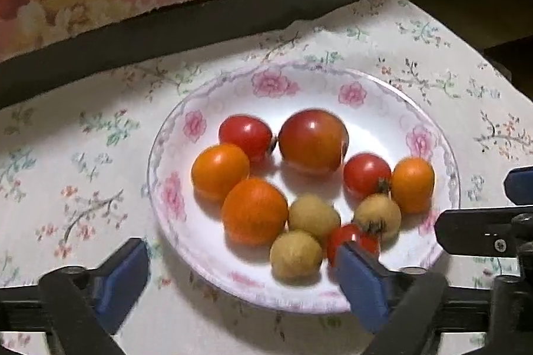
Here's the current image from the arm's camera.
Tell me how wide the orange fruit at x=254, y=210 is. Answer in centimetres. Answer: 3.4 centimeters
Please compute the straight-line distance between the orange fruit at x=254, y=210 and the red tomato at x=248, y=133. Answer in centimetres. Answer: 6.0 centimeters
